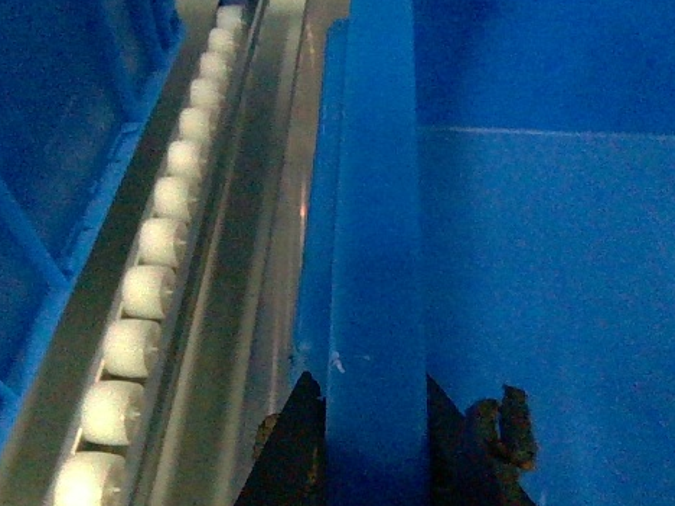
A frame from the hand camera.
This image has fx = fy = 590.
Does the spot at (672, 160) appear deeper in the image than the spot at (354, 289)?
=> Yes.
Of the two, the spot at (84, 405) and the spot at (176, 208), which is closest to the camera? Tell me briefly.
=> Looks like the spot at (84, 405).
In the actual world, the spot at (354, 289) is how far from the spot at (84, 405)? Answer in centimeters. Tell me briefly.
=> About 24.5 centimetres.
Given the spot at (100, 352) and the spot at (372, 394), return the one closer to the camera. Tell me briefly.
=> I'd say the spot at (372, 394).
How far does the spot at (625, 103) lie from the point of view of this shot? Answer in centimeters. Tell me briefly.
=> It's roughly 30.8 centimetres from the lens.
